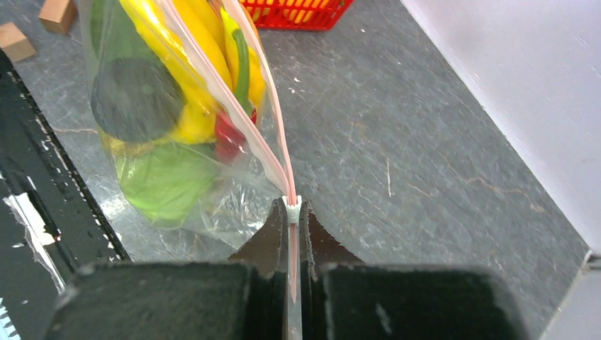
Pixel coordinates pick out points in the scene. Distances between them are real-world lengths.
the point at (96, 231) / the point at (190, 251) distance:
11.4 cm
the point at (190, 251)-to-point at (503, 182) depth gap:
21.0 cm
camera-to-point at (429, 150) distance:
57.2 cm
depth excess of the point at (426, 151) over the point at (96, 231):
19.8 cm
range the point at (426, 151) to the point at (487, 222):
17.4 cm
